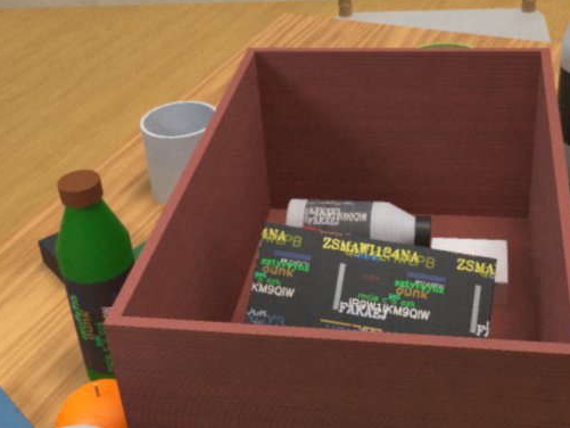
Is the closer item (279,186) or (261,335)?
(261,335)

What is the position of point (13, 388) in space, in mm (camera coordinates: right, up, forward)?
(-213, -137, 728)

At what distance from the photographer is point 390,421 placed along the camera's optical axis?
517 millimetres

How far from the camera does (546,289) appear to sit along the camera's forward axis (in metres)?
0.65

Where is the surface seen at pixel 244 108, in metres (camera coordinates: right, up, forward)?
(-0.035, 0.090, 0.786)

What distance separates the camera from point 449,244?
31.34 inches

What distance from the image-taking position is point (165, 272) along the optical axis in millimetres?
596

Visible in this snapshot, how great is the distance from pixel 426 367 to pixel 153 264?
0.18 m

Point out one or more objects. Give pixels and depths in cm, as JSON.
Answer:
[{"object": "box", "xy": [368, 285], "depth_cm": 66.9}]

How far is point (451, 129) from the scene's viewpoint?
2.707ft

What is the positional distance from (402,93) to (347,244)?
0.640 ft

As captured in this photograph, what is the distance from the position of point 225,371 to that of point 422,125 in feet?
1.26

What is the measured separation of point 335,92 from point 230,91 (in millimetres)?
116

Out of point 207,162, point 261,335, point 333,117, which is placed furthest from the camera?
point 333,117

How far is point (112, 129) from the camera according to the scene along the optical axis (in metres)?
2.62

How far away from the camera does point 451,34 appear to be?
4.066 ft

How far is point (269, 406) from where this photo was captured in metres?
0.53
